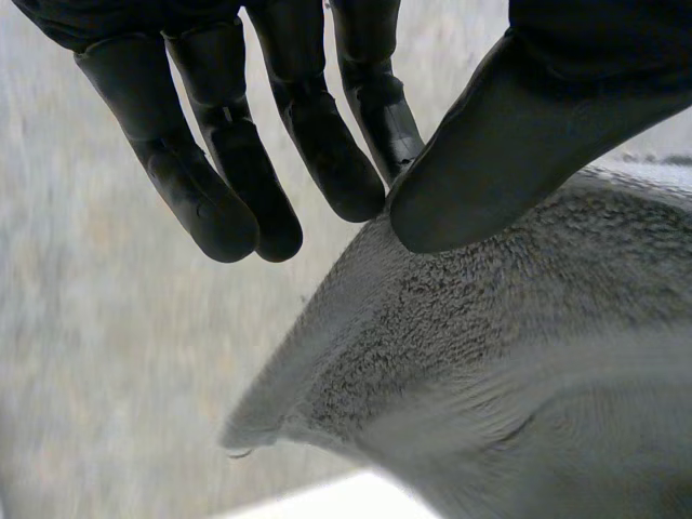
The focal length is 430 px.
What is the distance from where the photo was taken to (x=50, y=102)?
1.782 feet

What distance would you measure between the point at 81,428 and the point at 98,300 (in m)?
0.17

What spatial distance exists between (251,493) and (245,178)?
566 mm

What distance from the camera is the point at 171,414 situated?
1.844 ft

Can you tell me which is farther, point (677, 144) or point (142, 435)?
point (677, 144)

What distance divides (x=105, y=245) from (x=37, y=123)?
17.7 centimetres

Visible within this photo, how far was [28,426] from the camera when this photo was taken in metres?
0.53

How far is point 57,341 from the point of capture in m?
0.54

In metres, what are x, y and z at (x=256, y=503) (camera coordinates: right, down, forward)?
(-0.124, 0.330, 0.578)

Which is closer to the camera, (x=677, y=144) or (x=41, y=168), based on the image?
(x=41, y=168)

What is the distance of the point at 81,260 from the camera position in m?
0.55

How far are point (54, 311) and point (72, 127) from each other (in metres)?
0.24

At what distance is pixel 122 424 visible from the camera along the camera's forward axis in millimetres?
550

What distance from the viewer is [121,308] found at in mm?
555

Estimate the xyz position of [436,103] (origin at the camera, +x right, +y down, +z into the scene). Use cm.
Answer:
(13.6, -24.4, 64.6)

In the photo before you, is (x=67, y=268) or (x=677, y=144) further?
(x=677, y=144)

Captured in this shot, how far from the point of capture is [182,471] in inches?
22.11

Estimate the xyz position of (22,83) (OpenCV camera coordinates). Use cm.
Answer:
(-41.5, -22.9, 53.7)

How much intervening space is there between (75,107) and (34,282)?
9.17 inches

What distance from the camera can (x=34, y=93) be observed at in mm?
540

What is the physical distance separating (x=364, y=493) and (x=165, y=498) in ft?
0.86
